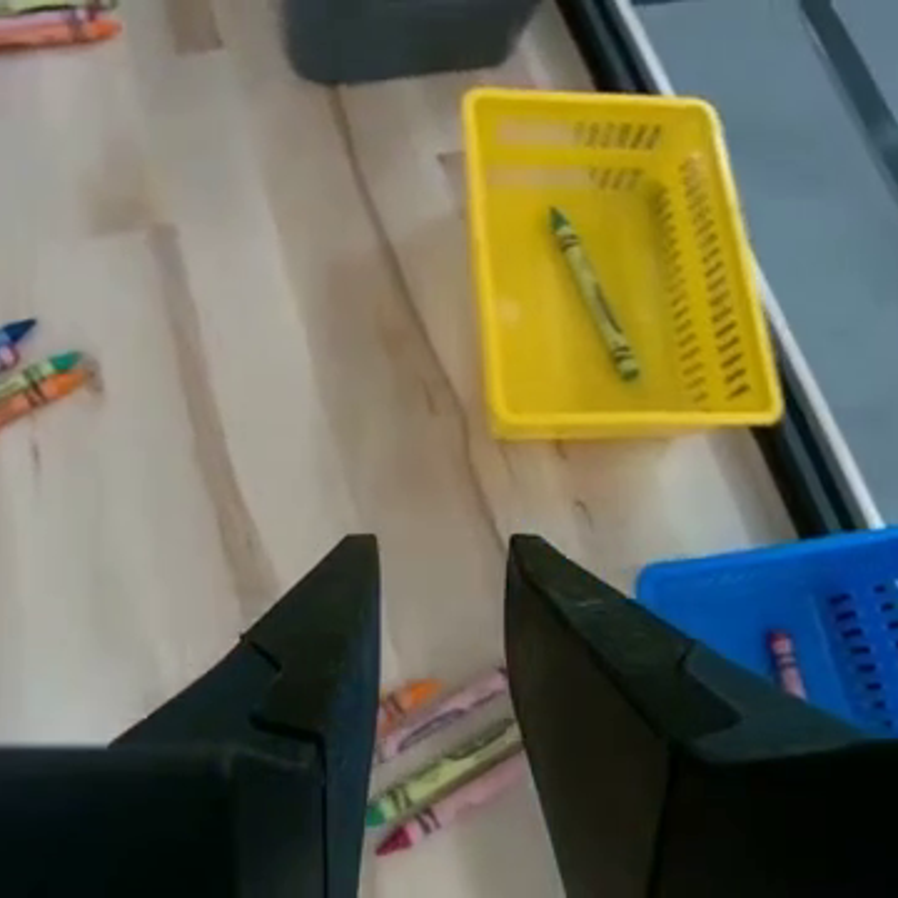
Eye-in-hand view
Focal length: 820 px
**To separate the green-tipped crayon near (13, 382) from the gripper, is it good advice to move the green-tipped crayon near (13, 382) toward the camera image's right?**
no

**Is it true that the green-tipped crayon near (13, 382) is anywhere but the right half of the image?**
yes

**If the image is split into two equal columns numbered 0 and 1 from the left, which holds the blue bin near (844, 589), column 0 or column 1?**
column 1

